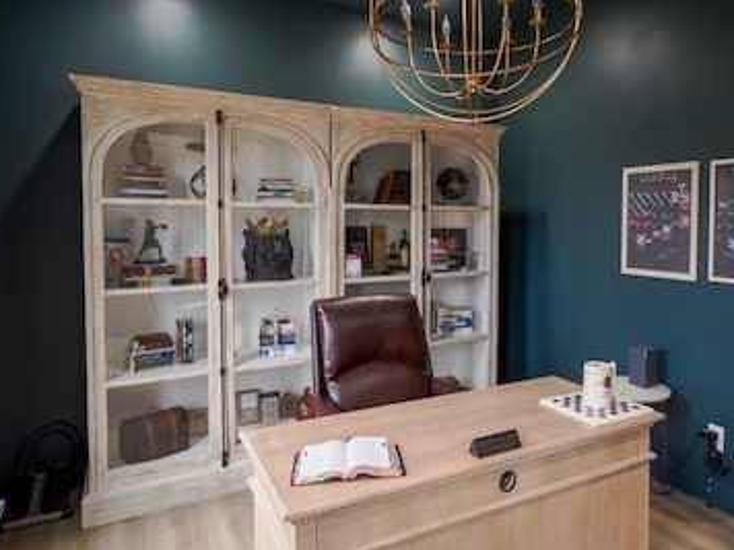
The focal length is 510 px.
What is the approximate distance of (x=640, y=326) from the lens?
2.78m

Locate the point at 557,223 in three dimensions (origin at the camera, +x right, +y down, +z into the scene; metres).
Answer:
(1.33, -0.36, 3.37)

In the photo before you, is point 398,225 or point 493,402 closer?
point 493,402

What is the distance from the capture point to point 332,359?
2398 millimetres

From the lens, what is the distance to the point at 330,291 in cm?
310

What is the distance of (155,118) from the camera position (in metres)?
2.68

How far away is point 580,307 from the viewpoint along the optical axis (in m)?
3.21

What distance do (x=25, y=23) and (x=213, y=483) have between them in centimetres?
257

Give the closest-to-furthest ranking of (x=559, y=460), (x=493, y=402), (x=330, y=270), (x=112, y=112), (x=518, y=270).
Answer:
1. (x=559, y=460)
2. (x=493, y=402)
3. (x=112, y=112)
4. (x=330, y=270)
5. (x=518, y=270)

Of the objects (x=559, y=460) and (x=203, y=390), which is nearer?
(x=559, y=460)

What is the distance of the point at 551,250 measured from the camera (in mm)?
3438

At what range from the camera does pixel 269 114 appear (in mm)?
2833

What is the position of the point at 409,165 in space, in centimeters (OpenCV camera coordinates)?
(30, -72, 328)

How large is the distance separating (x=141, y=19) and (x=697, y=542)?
12.8ft

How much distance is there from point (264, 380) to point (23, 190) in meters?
1.61

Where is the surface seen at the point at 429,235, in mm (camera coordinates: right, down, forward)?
(439, -269, 3352)

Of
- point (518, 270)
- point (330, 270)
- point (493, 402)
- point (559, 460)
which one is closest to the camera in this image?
point (559, 460)

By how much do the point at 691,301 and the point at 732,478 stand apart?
34.5 inches

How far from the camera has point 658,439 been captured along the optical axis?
2712 millimetres

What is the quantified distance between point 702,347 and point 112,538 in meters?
2.96

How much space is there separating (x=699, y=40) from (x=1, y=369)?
396cm

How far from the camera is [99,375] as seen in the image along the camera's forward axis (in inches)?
106

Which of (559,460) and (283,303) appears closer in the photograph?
(559,460)
